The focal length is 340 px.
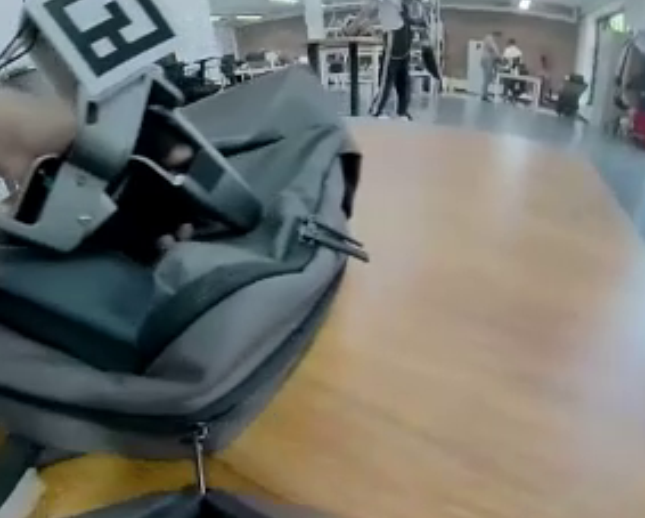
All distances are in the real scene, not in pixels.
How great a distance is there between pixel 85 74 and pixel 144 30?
4.2 centimetres

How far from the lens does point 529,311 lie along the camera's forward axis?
244 mm

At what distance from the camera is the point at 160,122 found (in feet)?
0.618

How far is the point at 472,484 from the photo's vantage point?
13.5 cm

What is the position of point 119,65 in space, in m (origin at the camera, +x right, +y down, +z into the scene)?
(-0.097, -0.107, 0.152)

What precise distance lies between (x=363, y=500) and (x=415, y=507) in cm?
2.2

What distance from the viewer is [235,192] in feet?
0.770

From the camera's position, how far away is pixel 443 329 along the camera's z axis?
224 mm

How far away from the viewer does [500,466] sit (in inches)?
5.62

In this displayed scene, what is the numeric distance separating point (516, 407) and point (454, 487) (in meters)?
0.063

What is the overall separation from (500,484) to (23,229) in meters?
0.273

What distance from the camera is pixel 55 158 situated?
157 millimetres

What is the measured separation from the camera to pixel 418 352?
0.206 metres

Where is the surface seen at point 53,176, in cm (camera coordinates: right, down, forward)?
(-14.6, -5.4, 15.6)

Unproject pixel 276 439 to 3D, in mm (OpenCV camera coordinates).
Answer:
(-18, 85, 150)

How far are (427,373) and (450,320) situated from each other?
0.053 metres

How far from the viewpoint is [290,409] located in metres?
0.166

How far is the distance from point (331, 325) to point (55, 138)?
205mm
